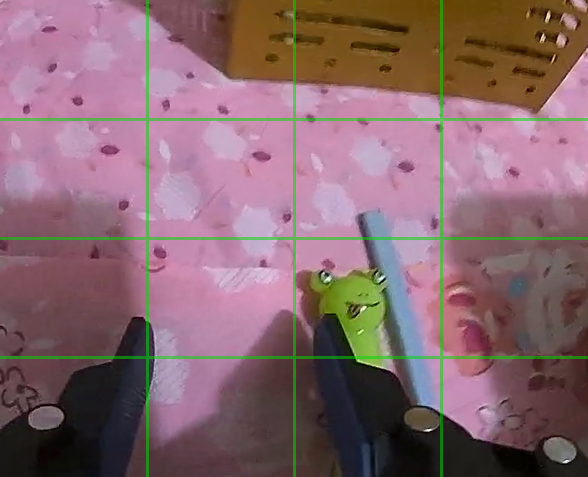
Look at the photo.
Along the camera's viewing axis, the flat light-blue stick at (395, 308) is 14.5 cm out.
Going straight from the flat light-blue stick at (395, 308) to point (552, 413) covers 7.4 cm.
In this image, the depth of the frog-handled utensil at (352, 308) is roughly 13.7 cm.
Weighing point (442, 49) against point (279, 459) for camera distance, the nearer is point (279, 459).
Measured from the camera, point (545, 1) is 14.5 cm away.
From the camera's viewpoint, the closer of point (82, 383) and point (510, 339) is point (82, 383).
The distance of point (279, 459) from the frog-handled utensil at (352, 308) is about 4.8 cm.
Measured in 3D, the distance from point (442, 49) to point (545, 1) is 4.7 cm.
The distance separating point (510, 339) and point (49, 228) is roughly 15.7 cm.
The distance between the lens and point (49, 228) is 13.5 cm.
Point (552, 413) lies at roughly 14.4 cm from the camera.
